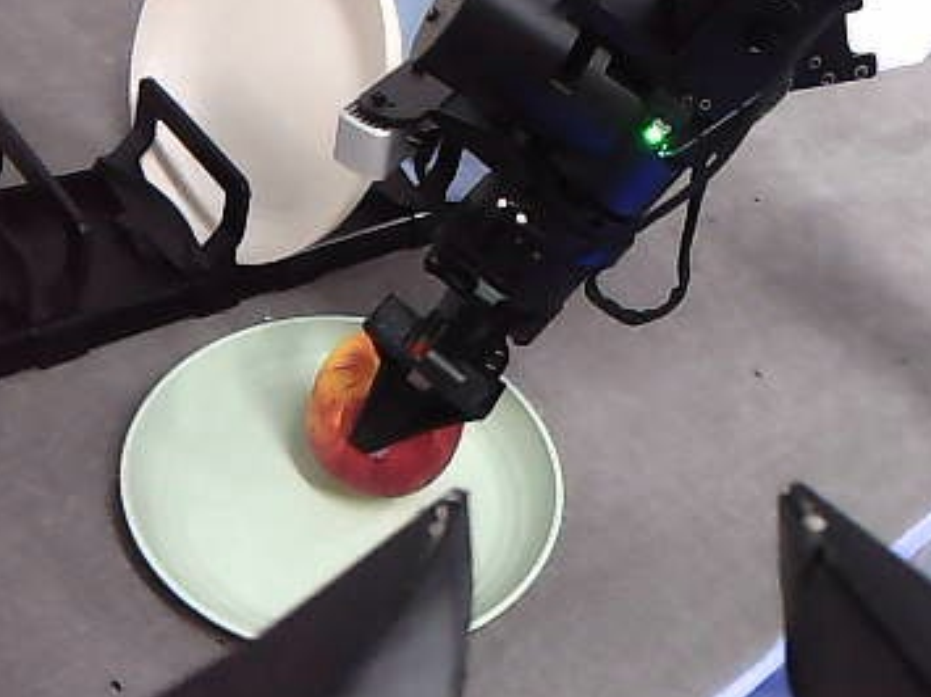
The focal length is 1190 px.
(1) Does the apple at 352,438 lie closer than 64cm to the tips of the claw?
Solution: yes
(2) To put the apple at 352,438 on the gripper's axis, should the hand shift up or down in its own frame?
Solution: down
